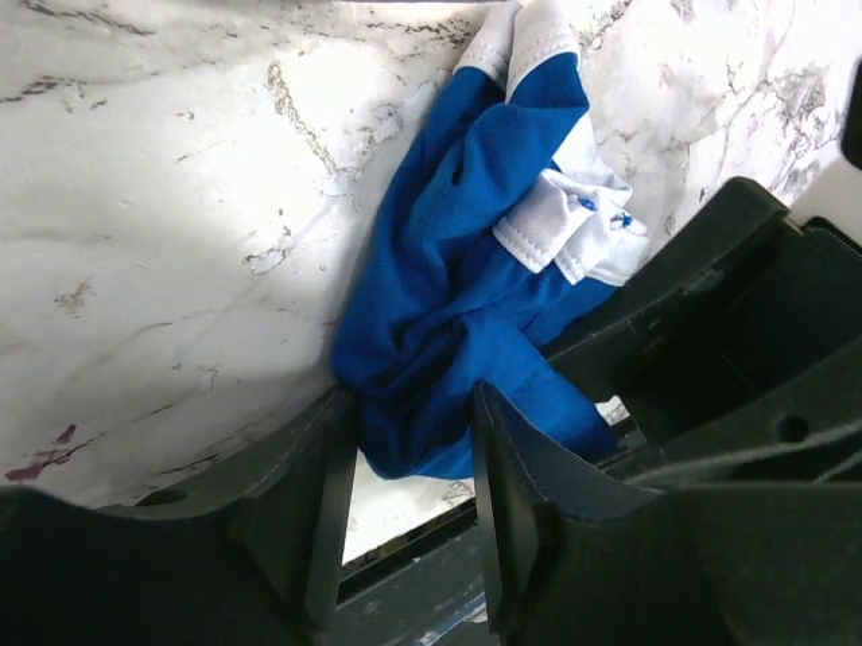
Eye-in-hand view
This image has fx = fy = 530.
How far apart sideways are the gripper tips and the cloth at (x=504, y=238), and in what direction? Round it.

right 2 centimeters

